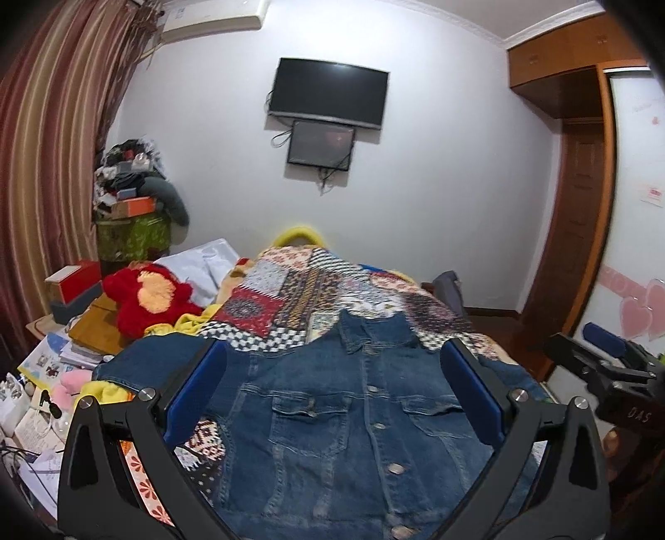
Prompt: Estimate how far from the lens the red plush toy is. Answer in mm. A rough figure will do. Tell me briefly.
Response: 556 mm from the camera.

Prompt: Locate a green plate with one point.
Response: This image doesn't seem to have a green plate in it.

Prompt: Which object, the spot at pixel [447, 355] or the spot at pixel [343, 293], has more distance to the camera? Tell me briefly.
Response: The spot at pixel [343, 293], by depth.

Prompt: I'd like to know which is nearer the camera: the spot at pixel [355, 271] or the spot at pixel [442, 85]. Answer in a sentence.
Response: That's the spot at pixel [355, 271].

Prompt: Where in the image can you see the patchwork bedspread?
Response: [299, 291]

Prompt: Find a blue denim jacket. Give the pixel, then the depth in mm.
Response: [344, 418], 358 mm

